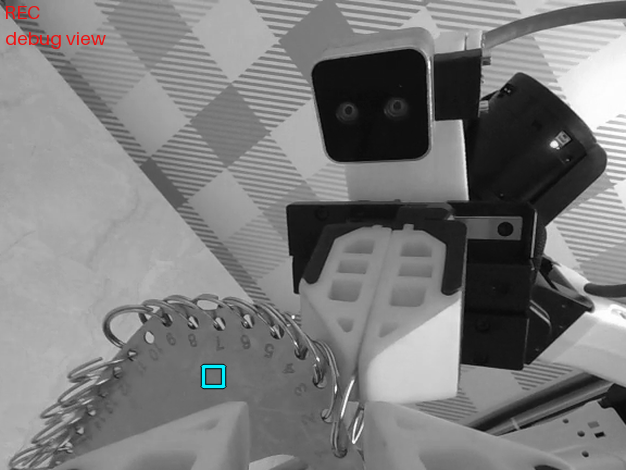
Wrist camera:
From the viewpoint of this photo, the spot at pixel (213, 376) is 137 mm away.
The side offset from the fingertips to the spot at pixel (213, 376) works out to 30 mm to the left.
